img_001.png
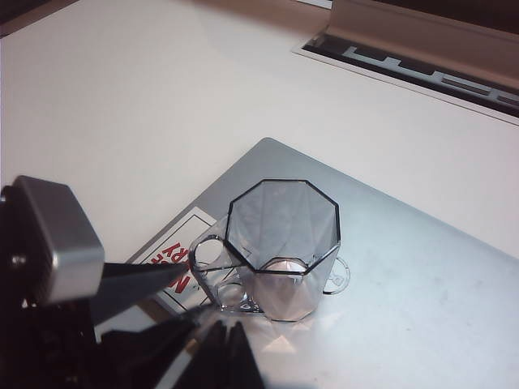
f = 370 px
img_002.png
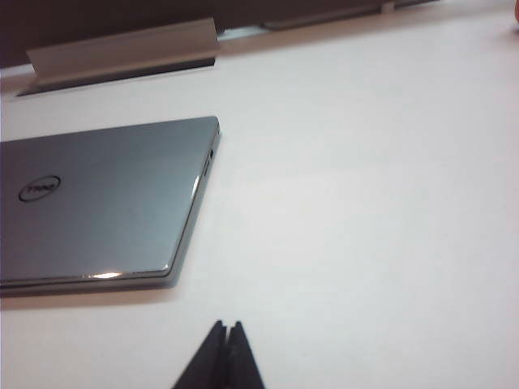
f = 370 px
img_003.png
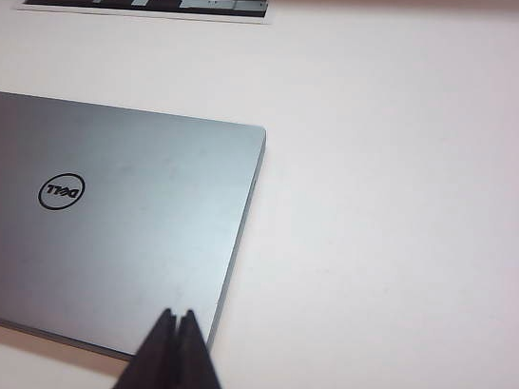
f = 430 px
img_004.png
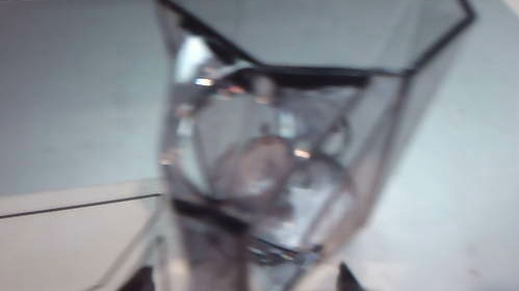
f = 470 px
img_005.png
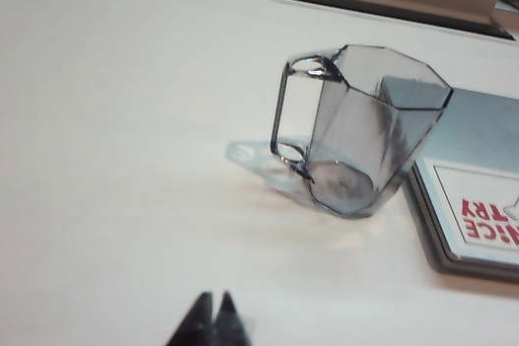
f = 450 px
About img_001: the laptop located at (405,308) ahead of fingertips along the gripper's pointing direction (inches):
6.1
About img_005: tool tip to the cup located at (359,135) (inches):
7.9
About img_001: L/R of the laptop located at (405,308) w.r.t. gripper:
right
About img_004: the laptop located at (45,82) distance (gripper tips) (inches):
6.7
